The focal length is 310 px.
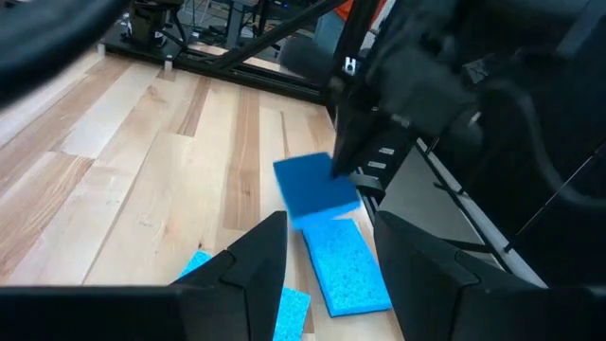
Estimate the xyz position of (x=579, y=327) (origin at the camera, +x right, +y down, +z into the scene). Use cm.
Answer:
(3.3, 1.8, 3.6)

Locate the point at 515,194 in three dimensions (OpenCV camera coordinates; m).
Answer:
(1.422, 0.142, 2.053)

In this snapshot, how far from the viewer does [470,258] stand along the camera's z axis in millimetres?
70

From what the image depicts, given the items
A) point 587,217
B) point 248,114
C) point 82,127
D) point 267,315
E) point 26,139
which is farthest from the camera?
point 587,217

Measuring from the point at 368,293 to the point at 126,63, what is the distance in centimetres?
53.2

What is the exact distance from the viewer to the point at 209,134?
0.432 metres

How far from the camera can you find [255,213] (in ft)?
1.100

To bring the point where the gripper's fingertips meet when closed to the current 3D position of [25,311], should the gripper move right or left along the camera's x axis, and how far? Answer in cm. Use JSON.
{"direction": "left", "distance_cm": 4.3}

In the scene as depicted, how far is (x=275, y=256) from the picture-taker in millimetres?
81

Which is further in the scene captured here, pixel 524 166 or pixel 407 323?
pixel 524 166

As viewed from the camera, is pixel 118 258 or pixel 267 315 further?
pixel 118 258

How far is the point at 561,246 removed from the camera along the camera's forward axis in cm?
176.7

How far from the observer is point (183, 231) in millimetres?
288

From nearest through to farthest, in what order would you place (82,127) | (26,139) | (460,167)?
(26,139) → (82,127) → (460,167)

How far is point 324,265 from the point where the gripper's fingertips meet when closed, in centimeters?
19.4

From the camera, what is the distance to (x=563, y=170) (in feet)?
5.954

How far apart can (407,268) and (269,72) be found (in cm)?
62.7

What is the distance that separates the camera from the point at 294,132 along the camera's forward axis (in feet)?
1.691

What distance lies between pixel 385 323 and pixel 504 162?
231.1 cm

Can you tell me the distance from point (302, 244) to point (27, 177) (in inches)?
10.52

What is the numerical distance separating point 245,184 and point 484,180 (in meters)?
2.373

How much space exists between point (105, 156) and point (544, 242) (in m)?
2.309

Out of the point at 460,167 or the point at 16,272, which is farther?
the point at 460,167

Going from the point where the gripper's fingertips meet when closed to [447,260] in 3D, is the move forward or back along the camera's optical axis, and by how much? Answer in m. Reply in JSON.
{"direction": "back", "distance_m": 0.041}

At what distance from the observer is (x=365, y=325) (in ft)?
0.879

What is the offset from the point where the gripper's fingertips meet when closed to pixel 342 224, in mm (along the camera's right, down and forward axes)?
(32, 38, 236)

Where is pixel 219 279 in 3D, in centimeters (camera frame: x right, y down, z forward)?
(-1.7, 2.1, 6.0)
